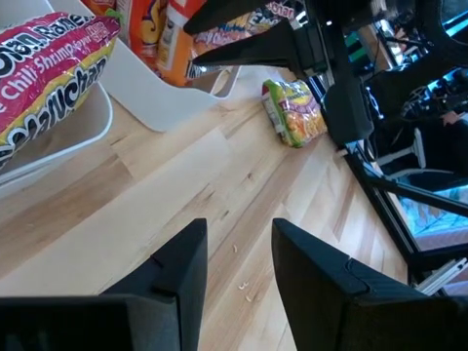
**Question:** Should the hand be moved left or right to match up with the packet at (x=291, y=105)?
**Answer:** right

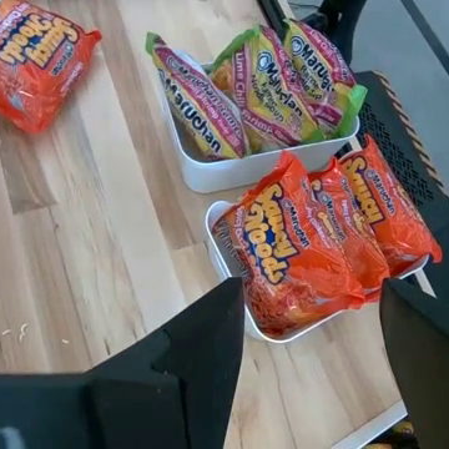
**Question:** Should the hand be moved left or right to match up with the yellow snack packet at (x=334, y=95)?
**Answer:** right

